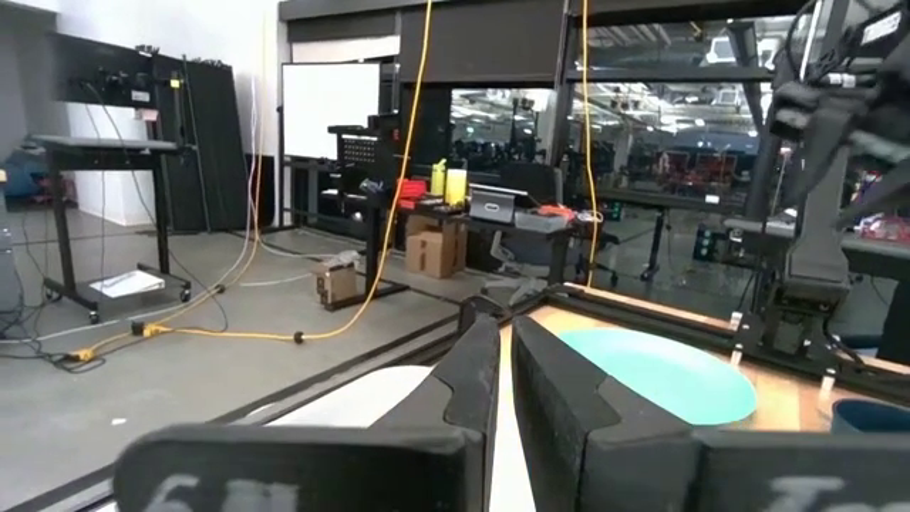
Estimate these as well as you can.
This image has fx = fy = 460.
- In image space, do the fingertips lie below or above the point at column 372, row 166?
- below
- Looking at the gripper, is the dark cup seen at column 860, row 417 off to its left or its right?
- right
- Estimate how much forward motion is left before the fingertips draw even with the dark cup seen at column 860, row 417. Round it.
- 20 cm
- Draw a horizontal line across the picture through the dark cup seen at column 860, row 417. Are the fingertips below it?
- no
